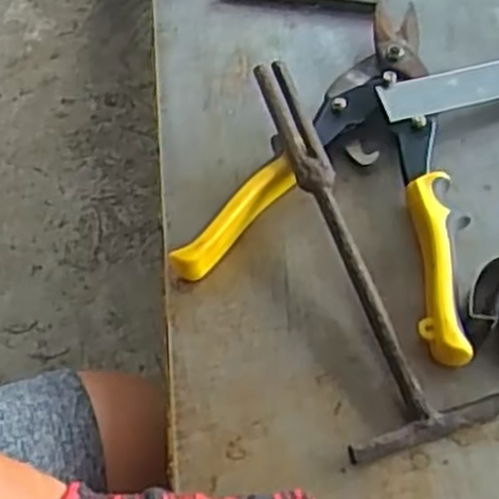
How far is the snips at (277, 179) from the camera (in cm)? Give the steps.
Opposite edges: (378, 8), (459, 368)
Real size ≈ 21.3 cm
Size in pixels = √((459 − 378)² + (368 − 8)²) = 369 px
Focal length ≈ 810 px
Depth = focal length × real size / size in pixels = 810 × 21.3 / 369 = 46.8 cm
